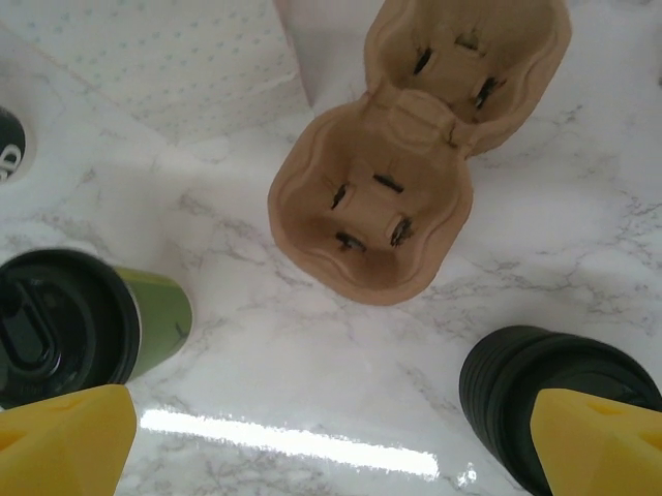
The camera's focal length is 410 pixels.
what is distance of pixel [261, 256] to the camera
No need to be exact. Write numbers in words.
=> twelve inches
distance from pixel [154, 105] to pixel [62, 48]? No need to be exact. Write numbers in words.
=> three inches
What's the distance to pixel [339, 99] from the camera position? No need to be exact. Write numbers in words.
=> twelve inches
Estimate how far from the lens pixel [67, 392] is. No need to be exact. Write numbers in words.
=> seven inches
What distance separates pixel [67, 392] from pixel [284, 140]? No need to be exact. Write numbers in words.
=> eight inches
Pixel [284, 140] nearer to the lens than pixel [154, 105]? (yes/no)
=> no
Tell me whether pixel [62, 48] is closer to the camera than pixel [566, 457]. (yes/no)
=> no
